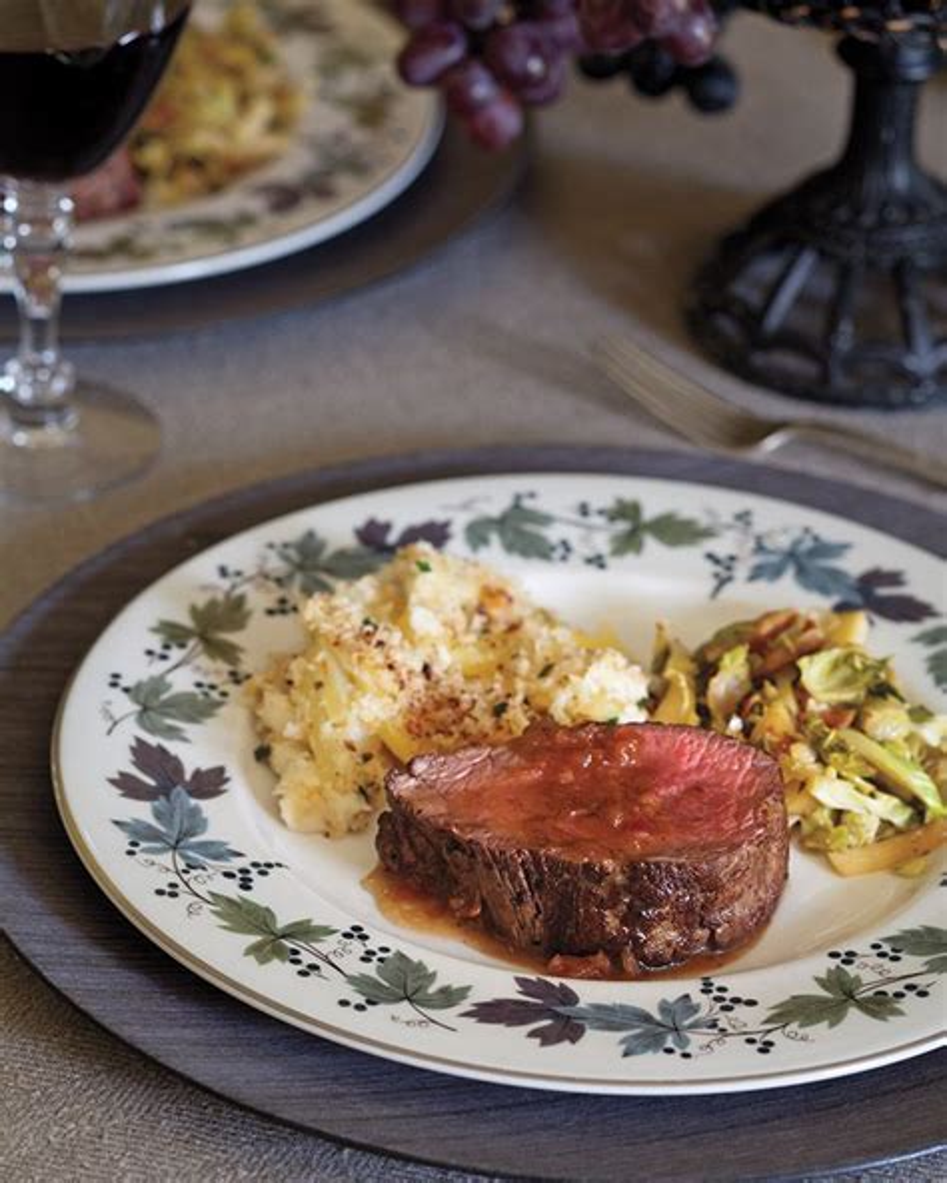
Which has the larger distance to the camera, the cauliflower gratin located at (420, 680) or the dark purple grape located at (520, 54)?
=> The dark purple grape, I'd say.
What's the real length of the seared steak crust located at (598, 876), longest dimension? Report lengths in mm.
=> Best guess, 100 millimeters.
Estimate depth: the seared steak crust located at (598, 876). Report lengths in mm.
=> I'd say 715 millimeters.
